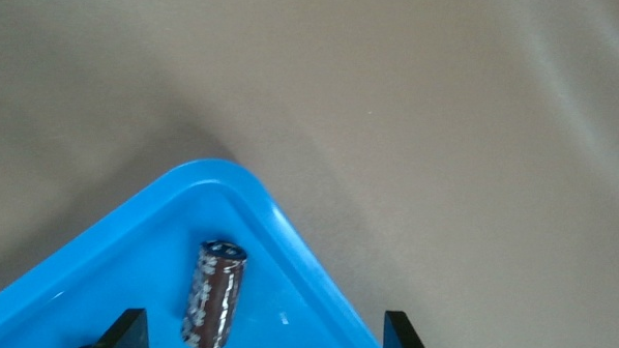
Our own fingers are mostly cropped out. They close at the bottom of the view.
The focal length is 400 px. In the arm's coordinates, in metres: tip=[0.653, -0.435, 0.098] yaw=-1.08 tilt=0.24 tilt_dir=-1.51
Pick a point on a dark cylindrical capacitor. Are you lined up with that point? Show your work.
Dark cylindrical capacitor: pixel (222, 259)
Spot straight below the gripper: (245, 264)
Offset right in the image ≈ -0.014 m
Offset up in the image ≈ 0.006 m
Image right, in the arm's axes = (cos(yaw), sin(yaw)) = (cos(-1.08), sin(-1.08)) = (0.471, -0.882)
Image up, in the arm's axes = (-sin(yaw), cos(yaw)) = (0.882, 0.471)
Move = offset right * image right + offset up * image up = -0.014 * (0.471, -0.882) + 0.006 * (0.882, 0.471) = (-0.001, 0.015) m
New position = tip + move = (0.653, -0.435) + (-0.001, 0.015) = (0.652, -0.420) m
Distance to move = sqrt((-0.001)^2 + 0.015^2) = 0.015 m
Lined up (within 0.02 m)? 0.015 < 0.02, so yes
